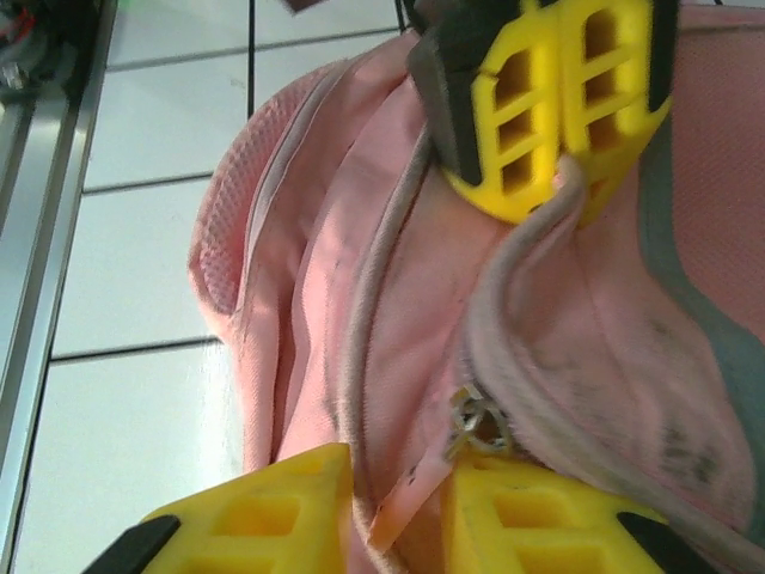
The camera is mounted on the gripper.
Q: Does the end effector need a leftward or rightward shift to align with the metal zipper slider at pixel (478,421)?
A: Right, no doubt.
Q: Camera distance of the backpack fabric at pixel (396,299) in mm?
A: The backpack fabric at pixel (396,299) sits about 112 mm away.
Q: What is the vertical displacement of the metal zipper slider at pixel (478,421) from the gripper axis in the gripper frame in mm?
A: I'd say 17 mm up.
Q: Side offset from my fingertips to the backpack fabric at pixel (396,299) in mm?
A: Estimate: 1 mm right.
Q: The backpack fabric at pixel (396,299): how far above or below the gripper axis, as the wrist camera sees it in mm?
A: That's 21 mm up, gripper frame.
